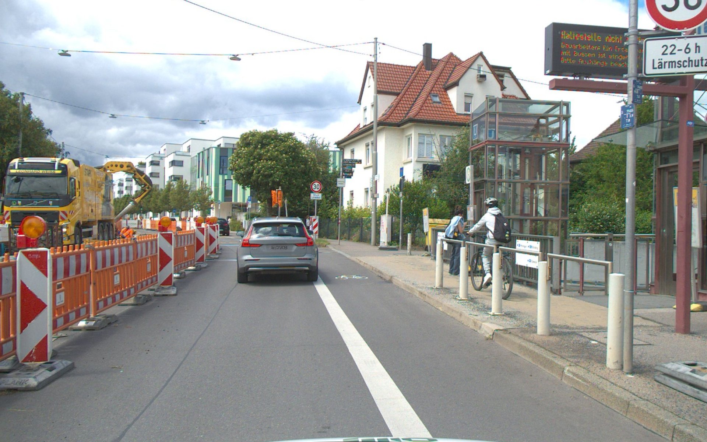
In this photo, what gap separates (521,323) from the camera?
297 inches

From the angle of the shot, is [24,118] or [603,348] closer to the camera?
[603,348]

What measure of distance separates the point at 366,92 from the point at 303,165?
8.29 metres

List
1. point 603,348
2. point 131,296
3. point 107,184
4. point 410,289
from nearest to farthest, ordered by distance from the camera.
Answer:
point 603,348, point 131,296, point 410,289, point 107,184

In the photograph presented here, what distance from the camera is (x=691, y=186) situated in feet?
28.5

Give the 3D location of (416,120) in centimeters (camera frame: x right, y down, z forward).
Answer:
(364, -583, 3765)

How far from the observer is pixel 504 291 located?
10006 mm

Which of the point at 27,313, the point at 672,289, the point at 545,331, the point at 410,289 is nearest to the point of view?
the point at 27,313

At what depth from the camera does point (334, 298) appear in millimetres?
10798

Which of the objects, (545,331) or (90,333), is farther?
(90,333)

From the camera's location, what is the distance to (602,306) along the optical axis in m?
9.05

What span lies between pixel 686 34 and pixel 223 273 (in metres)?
12.7

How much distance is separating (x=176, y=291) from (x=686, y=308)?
8795 millimetres

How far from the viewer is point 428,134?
127ft

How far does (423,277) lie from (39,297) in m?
8.61

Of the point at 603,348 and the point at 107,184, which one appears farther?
the point at 107,184

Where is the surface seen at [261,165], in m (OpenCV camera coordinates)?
(-6.51, -3.26, 39.46)

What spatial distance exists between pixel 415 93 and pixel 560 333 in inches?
1443

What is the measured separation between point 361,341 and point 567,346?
2.35 meters

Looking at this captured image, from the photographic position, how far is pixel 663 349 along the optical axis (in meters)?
6.24

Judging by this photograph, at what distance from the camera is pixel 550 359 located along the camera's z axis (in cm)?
587

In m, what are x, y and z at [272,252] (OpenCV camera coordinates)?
(-1.85, 0.70, 12.65)

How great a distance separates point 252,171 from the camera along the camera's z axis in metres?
40.4
